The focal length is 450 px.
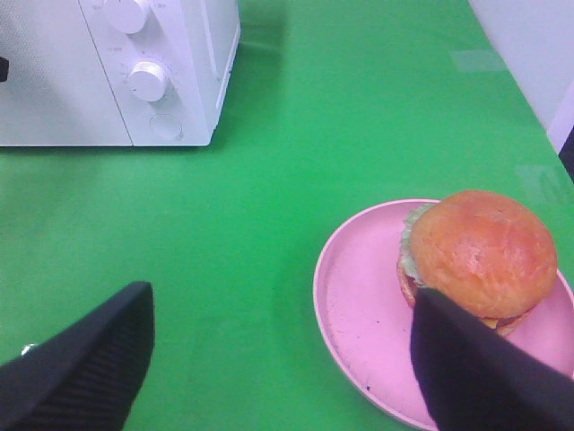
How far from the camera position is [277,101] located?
1.968 ft

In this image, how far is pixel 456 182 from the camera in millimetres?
493

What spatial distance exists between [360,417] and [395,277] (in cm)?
12.6

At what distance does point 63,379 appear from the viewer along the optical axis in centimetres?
7.6

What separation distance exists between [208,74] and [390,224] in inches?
10.08

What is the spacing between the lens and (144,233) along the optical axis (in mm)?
462

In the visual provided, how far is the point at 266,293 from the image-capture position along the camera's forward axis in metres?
0.411

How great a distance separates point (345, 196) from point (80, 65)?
30.1 centimetres

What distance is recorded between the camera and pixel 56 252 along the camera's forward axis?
451 mm

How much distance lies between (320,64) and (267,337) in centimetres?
42.1

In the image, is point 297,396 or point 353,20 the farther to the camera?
point 353,20

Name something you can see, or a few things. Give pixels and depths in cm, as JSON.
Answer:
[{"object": "pink plate", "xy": [359, 306], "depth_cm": 39.4}, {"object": "burger", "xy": [480, 251], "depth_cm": 31.5}]

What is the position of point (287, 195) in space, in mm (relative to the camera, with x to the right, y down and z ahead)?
(0, -4, 489)

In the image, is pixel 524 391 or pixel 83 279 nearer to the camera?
pixel 524 391

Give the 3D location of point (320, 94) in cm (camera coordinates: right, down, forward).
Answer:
(4.4, -14.1, 60.7)

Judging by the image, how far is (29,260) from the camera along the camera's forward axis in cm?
44.6

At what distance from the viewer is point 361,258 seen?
1.393 ft

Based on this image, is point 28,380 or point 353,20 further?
point 353,20
